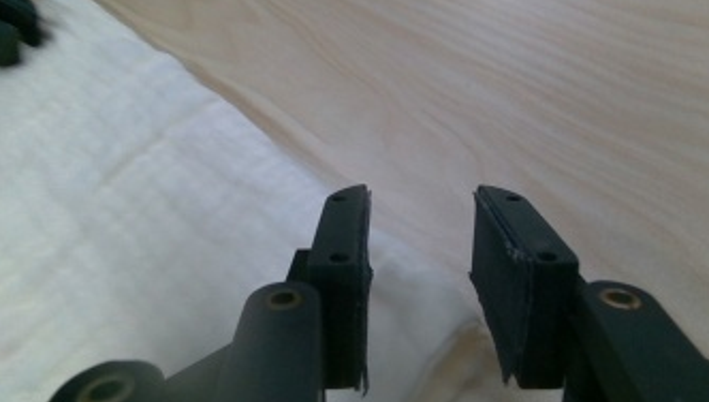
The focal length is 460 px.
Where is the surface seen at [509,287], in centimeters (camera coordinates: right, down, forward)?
(2.7, 1.5, 7.8)

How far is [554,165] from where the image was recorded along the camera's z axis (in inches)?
5.52

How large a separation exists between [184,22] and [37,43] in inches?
3.00

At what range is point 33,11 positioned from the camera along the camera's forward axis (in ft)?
0.783

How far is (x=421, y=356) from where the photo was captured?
120 millimetres

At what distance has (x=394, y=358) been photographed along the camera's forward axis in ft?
0.397

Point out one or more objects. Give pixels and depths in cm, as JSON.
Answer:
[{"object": "cloth", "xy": [90, 229], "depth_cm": 17.0}]

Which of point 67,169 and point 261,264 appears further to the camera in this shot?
point 67,169

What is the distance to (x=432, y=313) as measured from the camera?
4.93 inches

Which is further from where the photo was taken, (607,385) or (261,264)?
(261,264)

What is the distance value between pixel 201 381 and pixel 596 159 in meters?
0.126

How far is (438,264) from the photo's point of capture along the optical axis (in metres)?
0.134

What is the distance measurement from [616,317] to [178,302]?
12.5 cm

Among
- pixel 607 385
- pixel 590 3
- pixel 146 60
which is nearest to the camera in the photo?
pixel 607 385

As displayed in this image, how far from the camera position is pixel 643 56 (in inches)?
5.99

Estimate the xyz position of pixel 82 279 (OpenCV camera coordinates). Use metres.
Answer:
(-0.091, 0.026, 0.160)

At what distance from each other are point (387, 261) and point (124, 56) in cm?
16.7

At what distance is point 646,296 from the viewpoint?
6.7cm
